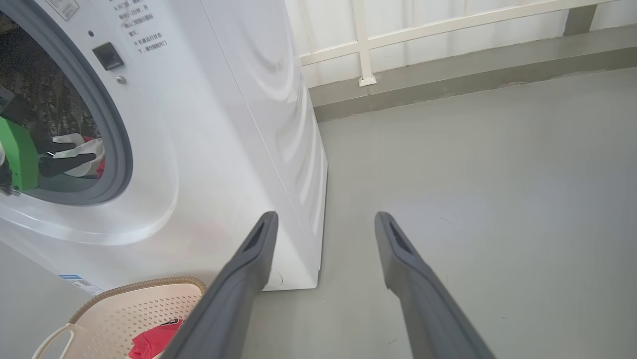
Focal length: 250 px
how about pixel (526, 232), is it farther than 78 cm from the camera
Answer:
No
quick q: pixel (474, 269) under 80 cm from the cam?
Answer:
Yes
how far away is the wall @ (511, 35) from the camera in this shot
In centimetres, please.
Answer:
88.4 cm
Along the viewing direction, how far away is pixel (560, 147) in centimetres?
Answer:
54.6 cm
depth check: pixel (353, 112) vs pixel (116, 209), which is farther
Answer:
Pixel (353, 112)
Depth of pixel (305, 236) from the viewer in centimetres?
Answer:
40.7 cm
What is the distance between the camera and pixel (512, 264) in centimetres?
Answer:
39.2 cm
